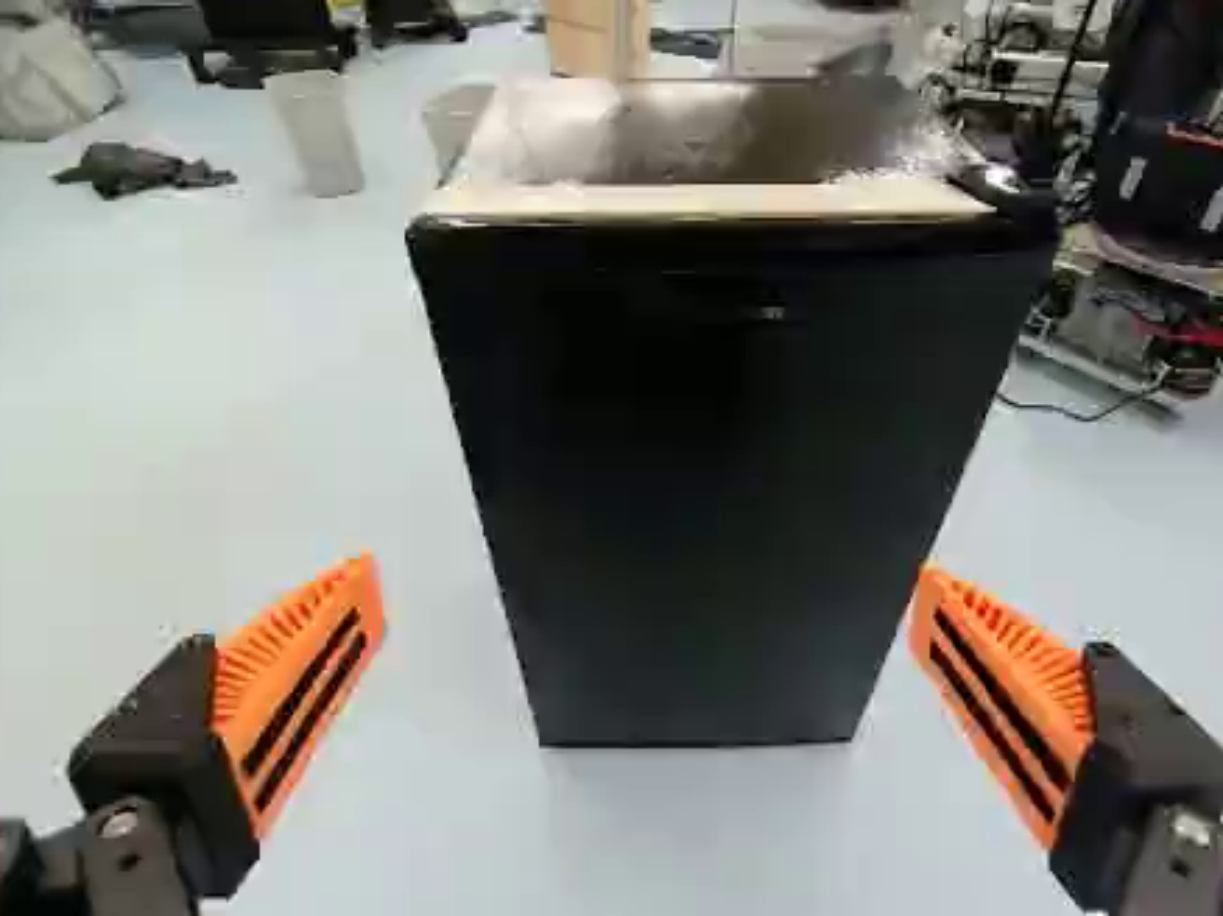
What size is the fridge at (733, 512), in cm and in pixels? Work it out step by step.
Actual size: about 87.6 cm
Opposite edges: (730, 83), (736, 747)
Apparent size = sqrt((736 - 730)^2 + (747 - 83)^2) = 664 px
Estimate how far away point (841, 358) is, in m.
0.537
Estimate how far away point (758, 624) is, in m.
0.788
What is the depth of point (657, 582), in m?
0.731
